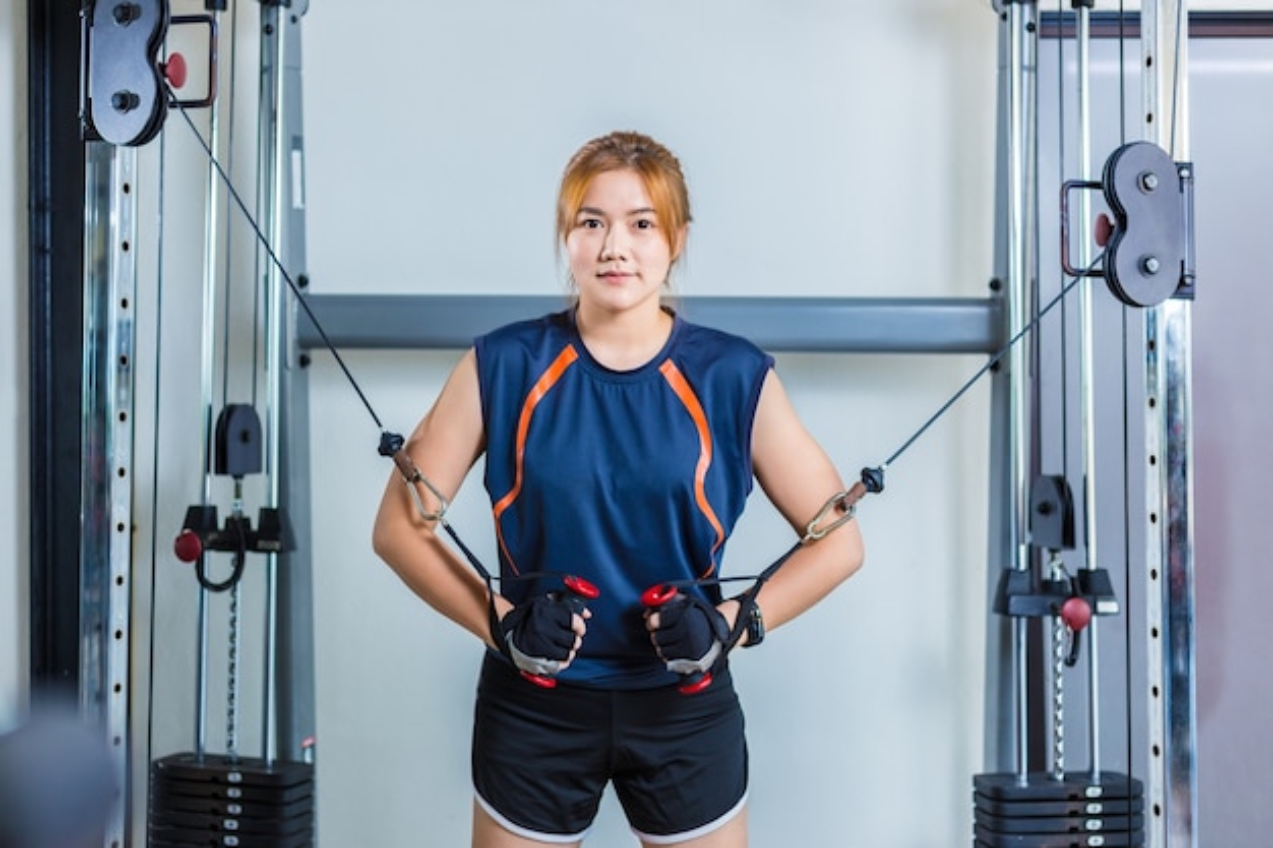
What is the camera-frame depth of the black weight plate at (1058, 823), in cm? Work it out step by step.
Edges: (975, 821), (1143, 826)
Real size parallel to the image plane ≈ 25.6 cm
Apparent size = √((1143 - 975)² + (826 - 821)²) = 168 px
Focal length ≈ 1420 px
Depth = focal length × real size / apparent size = 1420 × 25.6 / 168 = 216.4 cm
